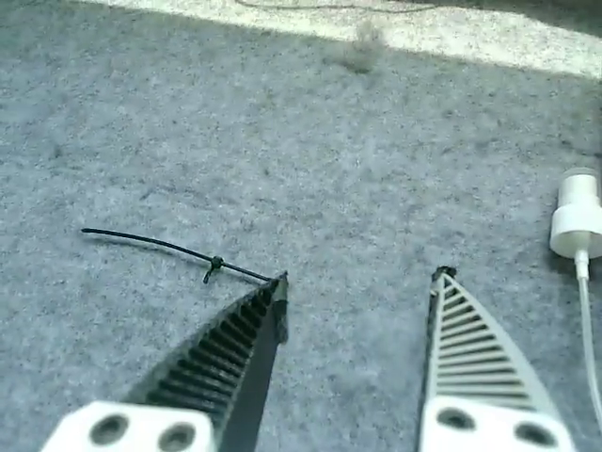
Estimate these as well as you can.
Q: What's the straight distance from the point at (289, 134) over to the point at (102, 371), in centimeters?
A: around 15.5 cm
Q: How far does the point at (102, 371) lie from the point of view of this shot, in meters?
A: around 0.189 m
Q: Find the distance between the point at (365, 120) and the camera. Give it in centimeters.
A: around 25.0 cm
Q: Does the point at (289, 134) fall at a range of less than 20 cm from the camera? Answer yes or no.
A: no
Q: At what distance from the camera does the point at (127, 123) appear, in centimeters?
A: around 26.3 cm
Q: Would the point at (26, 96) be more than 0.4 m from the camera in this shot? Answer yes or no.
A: no
